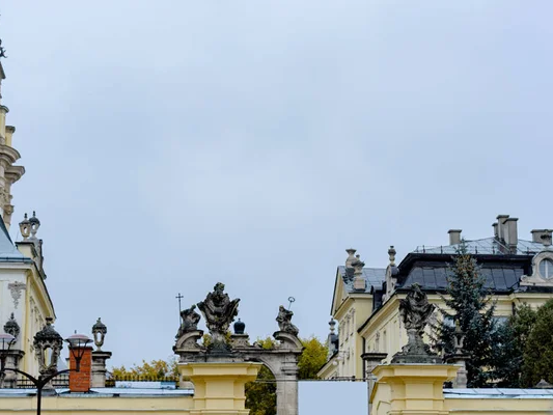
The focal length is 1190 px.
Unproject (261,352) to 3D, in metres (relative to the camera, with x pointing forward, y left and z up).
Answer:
(33.88, 0.41, -4.14)

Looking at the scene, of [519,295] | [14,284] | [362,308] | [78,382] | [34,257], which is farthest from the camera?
[362,308]

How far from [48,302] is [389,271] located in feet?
65.7

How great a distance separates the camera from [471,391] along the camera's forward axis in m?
27.8

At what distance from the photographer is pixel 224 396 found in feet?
86.2

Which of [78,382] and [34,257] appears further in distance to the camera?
[34,257]

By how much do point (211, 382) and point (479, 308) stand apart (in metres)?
29.0

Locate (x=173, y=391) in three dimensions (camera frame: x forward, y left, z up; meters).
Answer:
(27.15, 2.35, -4.22)

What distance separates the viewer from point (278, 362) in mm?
33844

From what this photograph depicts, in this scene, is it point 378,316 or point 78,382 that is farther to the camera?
point 378,316

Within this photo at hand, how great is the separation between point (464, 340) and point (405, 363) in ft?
82.2

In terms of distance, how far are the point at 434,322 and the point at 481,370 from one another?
7.97 m

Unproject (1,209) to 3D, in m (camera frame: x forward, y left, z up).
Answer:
(54.79, 12.69, -0.07)

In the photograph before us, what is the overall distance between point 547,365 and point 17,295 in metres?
21.9

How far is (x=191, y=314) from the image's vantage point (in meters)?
30.7

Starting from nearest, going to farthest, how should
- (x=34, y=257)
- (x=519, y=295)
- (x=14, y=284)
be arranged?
(x=14, y=284) < (x=34, y=257) < (x=519, y=295)

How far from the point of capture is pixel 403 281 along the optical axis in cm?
6296

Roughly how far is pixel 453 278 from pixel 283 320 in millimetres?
24126

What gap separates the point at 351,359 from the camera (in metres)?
76.3

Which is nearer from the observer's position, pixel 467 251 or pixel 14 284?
pixel 14 284

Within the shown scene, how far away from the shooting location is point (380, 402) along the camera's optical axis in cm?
2892

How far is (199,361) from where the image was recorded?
86.1 feet

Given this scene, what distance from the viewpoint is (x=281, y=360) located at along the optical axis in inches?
1335
